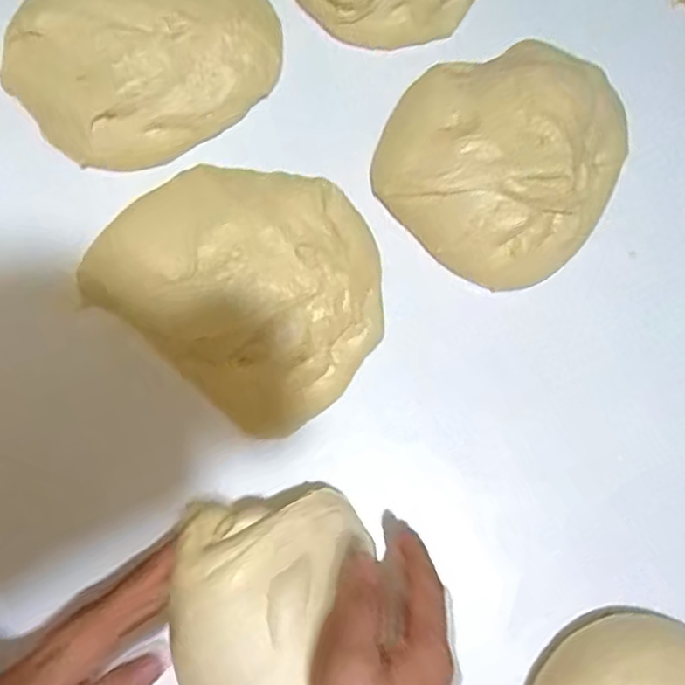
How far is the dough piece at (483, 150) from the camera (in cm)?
56.4
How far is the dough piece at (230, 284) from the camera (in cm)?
53.0
